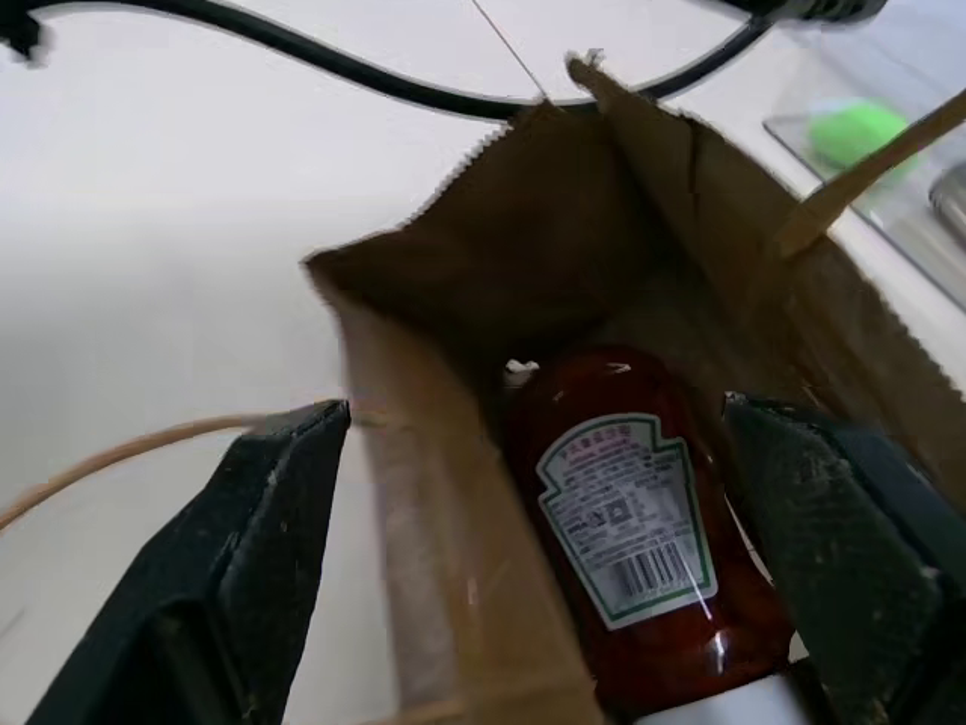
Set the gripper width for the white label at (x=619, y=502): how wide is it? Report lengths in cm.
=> 4.1cm
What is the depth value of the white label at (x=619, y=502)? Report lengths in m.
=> 0.170m
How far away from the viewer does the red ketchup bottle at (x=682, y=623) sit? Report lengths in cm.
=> 15.3cm
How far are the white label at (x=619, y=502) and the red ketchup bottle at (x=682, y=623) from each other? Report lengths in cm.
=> 3.5cm
